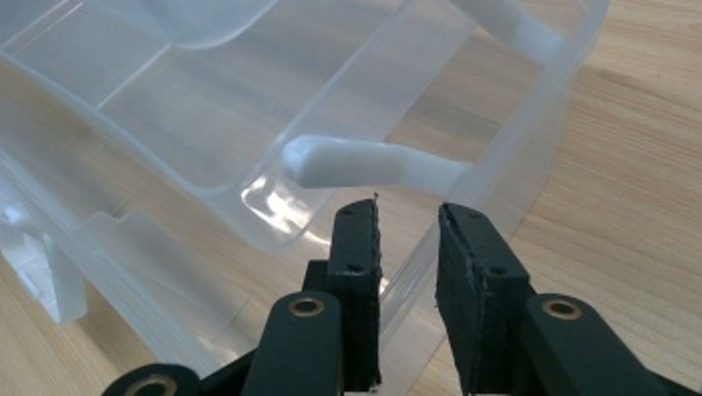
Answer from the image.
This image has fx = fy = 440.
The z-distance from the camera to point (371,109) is 27.9 centimetres.
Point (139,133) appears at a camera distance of 32.4 centimetres.
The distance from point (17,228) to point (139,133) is 17.9 centimetres.
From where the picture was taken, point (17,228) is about 15.8 centimetres away.
